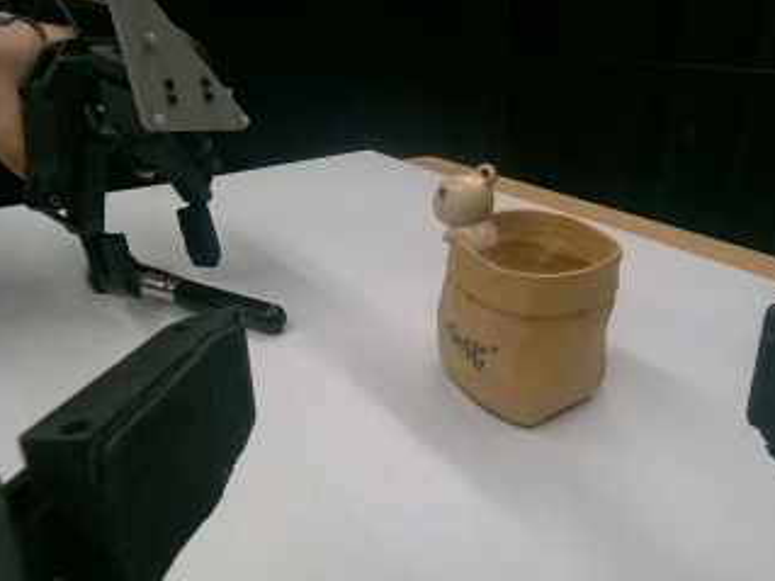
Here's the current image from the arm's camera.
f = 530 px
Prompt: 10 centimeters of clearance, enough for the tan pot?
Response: yes

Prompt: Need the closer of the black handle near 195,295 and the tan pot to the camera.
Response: the tan pot

